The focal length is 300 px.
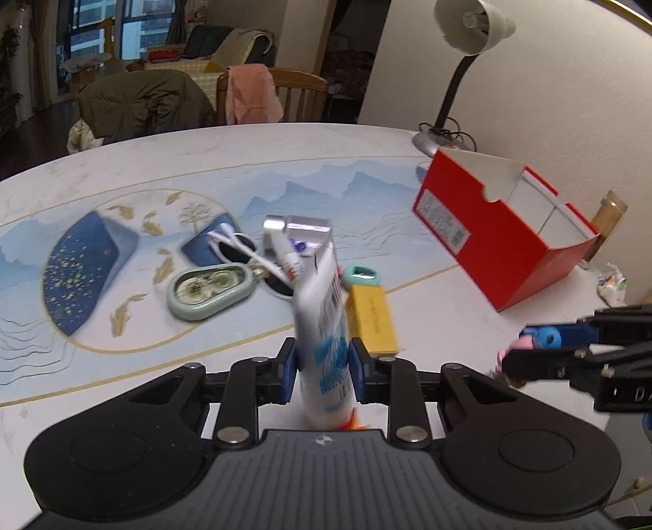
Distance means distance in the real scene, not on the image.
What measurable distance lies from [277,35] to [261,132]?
5.534 feet

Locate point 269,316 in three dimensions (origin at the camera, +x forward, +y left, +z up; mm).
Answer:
(269, 48, -40)

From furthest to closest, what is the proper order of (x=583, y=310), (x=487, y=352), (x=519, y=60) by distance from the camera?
1. (x=519, y=60)
2. (x=583, y=310)
3. (x=487, y=352)

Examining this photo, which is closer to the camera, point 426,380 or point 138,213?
point 426,380

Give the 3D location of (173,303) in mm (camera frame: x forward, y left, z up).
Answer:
(241, 129, -27)

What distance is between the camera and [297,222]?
0.31m

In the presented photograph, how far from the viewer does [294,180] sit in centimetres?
44.2

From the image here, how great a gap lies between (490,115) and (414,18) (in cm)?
49.3

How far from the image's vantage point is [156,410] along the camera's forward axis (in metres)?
0.06

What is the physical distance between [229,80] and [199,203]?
81.5 cm

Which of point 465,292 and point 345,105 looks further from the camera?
point 345,105

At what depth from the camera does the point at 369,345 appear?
231 mm

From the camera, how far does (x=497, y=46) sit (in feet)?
2.00

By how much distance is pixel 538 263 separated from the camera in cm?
27.0

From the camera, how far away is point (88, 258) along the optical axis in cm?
26.5

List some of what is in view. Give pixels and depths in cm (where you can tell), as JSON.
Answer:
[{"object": "pale green case", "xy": [208, 292], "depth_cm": 25.6}, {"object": "red box", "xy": [481, 245], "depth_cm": 34.1}, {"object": "counter", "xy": [122, 155], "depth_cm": 41.9}, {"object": "white tube", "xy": [326, 326]}]

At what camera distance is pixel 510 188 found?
0.52 m

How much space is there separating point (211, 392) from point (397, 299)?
0.839ft
